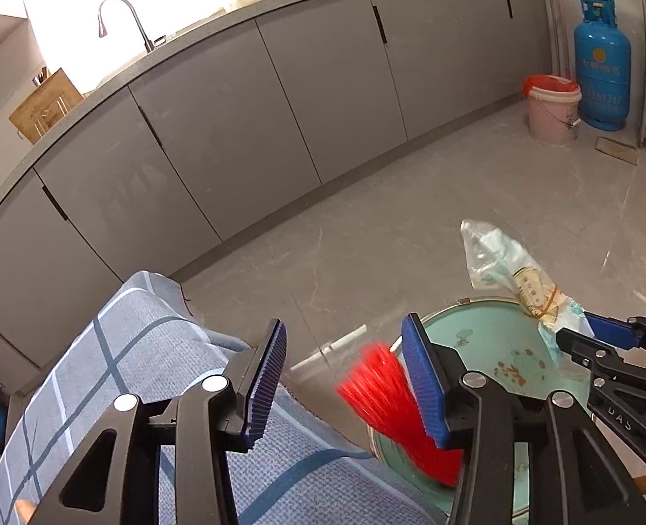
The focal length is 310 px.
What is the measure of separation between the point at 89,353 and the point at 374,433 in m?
0.321

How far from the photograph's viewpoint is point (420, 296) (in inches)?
30.76

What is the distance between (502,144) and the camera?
1.089 m

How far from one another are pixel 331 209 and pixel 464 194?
48.9 centimetres

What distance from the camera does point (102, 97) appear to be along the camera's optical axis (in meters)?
0.638

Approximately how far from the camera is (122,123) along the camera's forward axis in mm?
719

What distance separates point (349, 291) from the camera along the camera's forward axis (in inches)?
34.32

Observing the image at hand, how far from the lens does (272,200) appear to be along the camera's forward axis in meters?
1.092

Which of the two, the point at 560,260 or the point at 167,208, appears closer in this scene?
the point at 560,260

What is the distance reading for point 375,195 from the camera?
112.0cm

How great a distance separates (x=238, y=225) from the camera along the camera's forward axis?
1.093 metres

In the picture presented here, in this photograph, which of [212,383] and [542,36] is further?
[542,36]

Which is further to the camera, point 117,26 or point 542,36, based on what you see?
point 542,36

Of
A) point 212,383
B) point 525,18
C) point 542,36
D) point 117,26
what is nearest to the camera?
point 212,383

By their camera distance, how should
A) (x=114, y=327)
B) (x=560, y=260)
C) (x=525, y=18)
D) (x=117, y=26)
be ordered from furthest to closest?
(x=525, y=18) → (x=117, y=26) → (x=560, y=260) → (x=114, y=327)

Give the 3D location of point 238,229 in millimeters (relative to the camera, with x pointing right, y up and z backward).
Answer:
(-309, 118, -1103)

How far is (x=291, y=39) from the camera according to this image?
77.5 cm

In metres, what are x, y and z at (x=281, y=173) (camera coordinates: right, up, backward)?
(-0.147, 0.306, -1.044)

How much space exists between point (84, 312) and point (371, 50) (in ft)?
4.848

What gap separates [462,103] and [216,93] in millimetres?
1029

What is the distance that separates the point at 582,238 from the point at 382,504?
93.5 cm

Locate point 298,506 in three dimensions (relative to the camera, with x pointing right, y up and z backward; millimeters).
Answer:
(-16, -134, -132)

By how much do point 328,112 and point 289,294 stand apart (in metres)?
0.620
